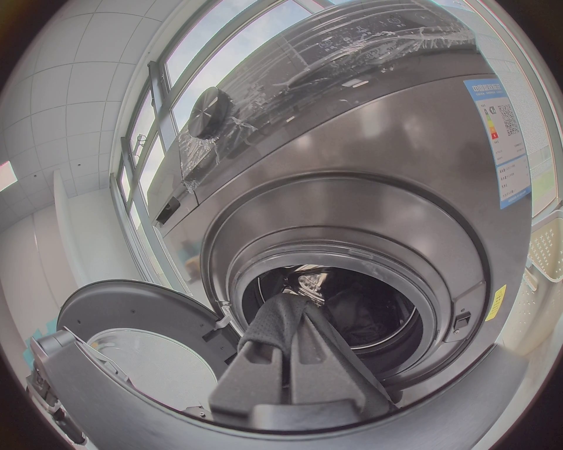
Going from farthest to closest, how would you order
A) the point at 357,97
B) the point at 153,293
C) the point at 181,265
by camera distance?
the point at 181,265
the point at 153,293
the point at 357,97

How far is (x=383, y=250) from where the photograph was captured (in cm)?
12.4

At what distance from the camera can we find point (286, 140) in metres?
0.117

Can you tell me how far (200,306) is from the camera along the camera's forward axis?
0.837 feet

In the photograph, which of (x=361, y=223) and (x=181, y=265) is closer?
(x=361, y=223)

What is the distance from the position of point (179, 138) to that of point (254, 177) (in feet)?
0.513

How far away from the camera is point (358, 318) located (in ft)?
1.099

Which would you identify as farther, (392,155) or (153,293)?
(153,293)

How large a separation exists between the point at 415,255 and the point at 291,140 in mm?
151

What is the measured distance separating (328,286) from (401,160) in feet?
1.601

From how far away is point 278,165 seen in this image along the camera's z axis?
12.9cm

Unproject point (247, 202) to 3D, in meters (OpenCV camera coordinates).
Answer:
(-0.039, -0.024, 0.163)

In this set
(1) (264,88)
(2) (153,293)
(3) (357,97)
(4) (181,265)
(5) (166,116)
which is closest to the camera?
(3) (357,97)

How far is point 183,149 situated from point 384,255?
272 mm

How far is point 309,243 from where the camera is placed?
153mm

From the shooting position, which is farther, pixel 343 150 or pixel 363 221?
pixel 363 221

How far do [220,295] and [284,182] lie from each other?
0.256 metres

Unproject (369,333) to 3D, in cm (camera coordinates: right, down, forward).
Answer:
(20.9, 26.2, 28.7)

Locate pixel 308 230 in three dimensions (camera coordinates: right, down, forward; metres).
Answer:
(0.026, 0.006, 0.151)

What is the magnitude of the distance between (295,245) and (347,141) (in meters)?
0.108

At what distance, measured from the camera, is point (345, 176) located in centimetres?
11.4

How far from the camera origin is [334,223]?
13.7 centimetres

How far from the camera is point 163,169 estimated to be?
0.215 metres
